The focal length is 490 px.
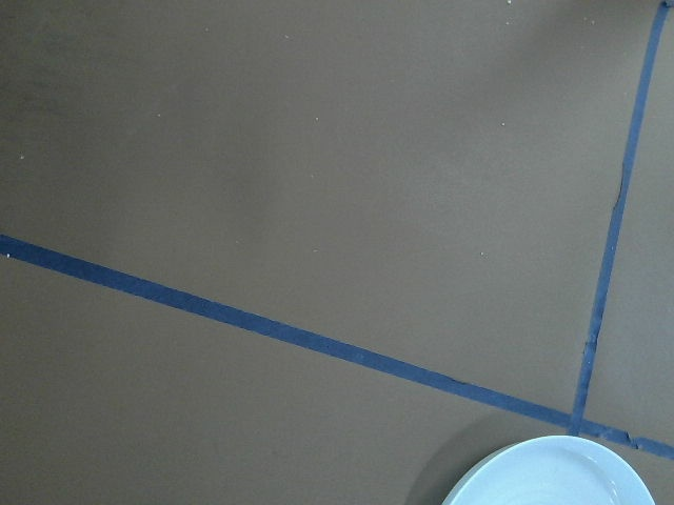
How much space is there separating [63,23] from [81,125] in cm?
5.8

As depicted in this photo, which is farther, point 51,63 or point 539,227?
point 539,227

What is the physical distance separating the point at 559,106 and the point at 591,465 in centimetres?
25.6

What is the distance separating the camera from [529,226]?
34.6cm

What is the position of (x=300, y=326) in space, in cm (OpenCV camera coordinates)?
(-2.2, 4.4, 29.5)

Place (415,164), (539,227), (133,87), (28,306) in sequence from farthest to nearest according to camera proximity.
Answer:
1. (539,227)
2. (415,164)
3. (133,87)
4. (28,306)

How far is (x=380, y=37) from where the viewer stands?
32.4 cm

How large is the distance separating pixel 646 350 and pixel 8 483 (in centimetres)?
42.1

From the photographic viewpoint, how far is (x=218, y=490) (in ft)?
0.902

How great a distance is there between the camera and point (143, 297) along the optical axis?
0.891ft

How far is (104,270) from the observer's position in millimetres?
267

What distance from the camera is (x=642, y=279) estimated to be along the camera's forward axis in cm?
37.2

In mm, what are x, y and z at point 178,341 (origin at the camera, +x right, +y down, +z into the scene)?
(-89, 49, 275)

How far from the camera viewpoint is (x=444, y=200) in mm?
329

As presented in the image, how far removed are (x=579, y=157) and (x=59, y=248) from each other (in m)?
0.350

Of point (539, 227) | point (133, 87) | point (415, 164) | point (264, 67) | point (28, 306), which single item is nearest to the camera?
point (28, 306)

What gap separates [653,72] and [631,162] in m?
0.081

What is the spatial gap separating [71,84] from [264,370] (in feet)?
0.636

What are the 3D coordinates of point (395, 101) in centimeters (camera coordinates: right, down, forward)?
(3.9, -10.1, 32.3)

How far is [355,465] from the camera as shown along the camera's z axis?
11.77 inches

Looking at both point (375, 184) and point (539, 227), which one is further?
point (539, 227)

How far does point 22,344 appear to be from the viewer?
254mm

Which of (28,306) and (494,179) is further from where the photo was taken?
(494,179)
